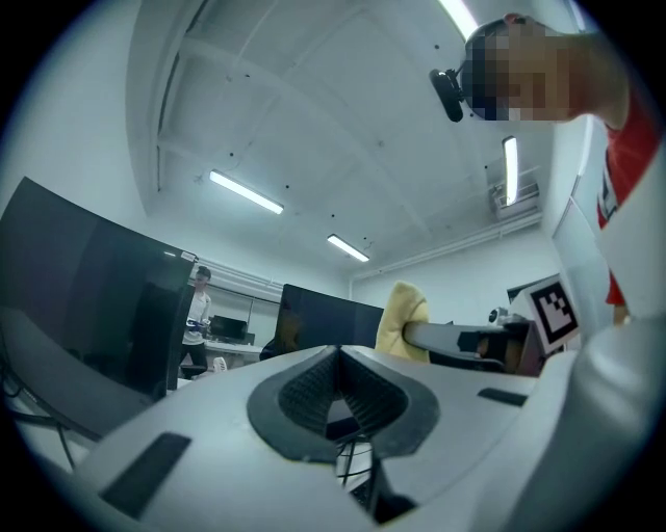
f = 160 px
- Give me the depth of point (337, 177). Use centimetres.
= 244
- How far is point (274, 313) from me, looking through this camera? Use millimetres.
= 3561
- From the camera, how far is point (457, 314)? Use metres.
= 2.59
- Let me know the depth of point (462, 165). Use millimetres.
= 1892
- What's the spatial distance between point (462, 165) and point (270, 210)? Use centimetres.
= 367
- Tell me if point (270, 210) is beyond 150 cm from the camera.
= Yes.
